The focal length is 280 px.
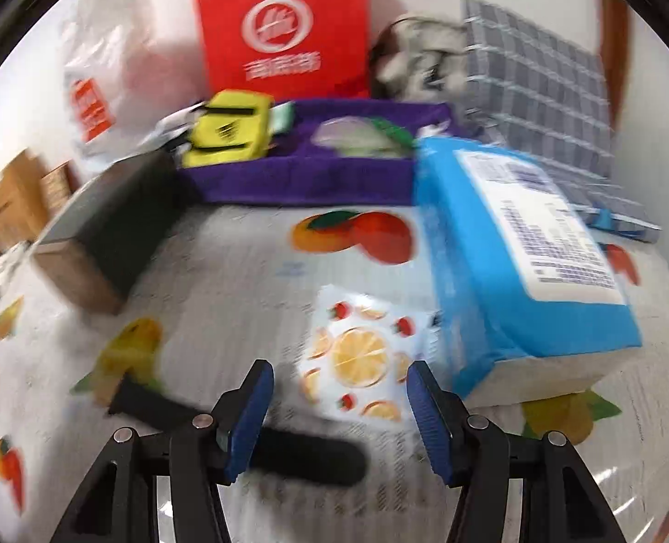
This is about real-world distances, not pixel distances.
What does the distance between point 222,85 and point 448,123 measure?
313mm

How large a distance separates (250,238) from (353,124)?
0.16 meters

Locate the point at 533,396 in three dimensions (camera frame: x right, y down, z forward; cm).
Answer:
(9.2, 5.6, 9.7)

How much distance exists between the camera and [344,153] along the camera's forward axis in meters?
0.22

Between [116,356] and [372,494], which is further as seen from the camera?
[116,356]

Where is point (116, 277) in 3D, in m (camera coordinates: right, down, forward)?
(-0.147, 0.001, 0.150)

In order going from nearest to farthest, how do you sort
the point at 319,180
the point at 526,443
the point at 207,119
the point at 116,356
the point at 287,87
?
the point at 526,443
the point at 116,356
the point at 319,180
the point at 207,119
the point at 287,87

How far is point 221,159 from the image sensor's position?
0.23 metres

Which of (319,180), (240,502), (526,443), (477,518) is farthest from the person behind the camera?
(319,180)

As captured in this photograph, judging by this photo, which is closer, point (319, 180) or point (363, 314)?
point (363, 314)

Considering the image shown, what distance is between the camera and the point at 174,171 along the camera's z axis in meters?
0.20

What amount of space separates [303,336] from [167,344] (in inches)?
3.18

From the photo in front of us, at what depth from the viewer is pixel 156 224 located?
0.19 meters

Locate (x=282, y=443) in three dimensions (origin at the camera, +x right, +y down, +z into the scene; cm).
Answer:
(-2.2, 7.1, 10.1)

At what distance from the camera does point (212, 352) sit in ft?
0.44

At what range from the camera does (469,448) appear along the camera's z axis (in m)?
0.06

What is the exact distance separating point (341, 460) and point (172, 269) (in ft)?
0.54

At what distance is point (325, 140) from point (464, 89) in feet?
0.75

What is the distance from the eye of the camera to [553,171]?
0.805 feet

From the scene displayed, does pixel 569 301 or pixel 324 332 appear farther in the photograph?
pixel 324 332

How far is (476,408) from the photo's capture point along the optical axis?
10.6 centimetres

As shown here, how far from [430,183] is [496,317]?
0.10m

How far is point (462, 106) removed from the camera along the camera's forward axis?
0.30 meters
